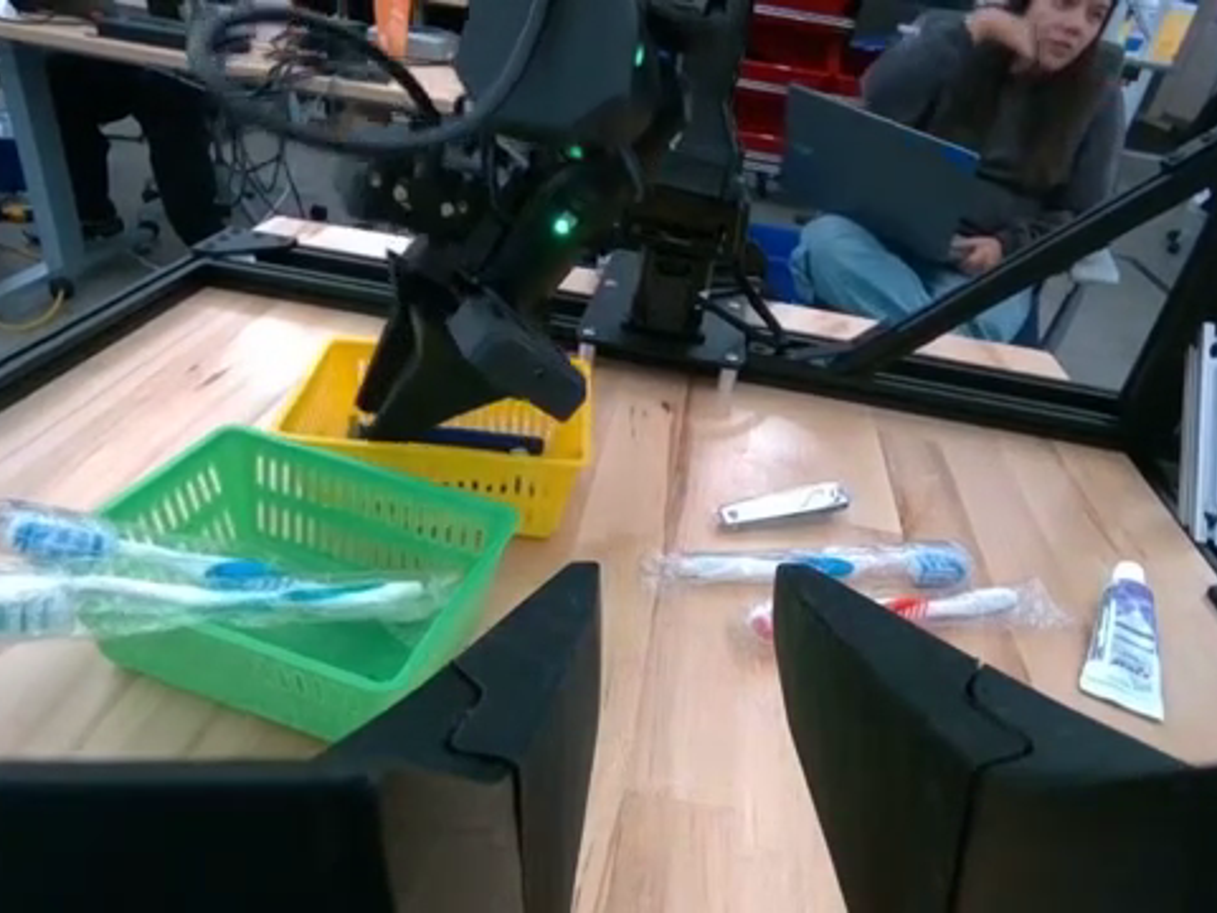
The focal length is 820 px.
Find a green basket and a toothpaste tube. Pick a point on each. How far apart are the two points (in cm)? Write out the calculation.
Green basket: pixel (315, 511), depth ≈ 38.8 cm
Toothpaste tube: pixel (1121, 675), depth ≈ 39.5 cm
Gap in the image plane ≈ 39.6 cm
Depth gap = 39.5 - 38.8 = 0.7 cm
Distance = √(gap in the image plane² + depth gap²) = √(39.6² + 0.7²) = 39.6 cm
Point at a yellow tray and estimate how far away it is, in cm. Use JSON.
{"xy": [528, 483], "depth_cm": 40.5}
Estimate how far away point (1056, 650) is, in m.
0.414
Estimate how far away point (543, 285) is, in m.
0.372
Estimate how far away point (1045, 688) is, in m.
0.390
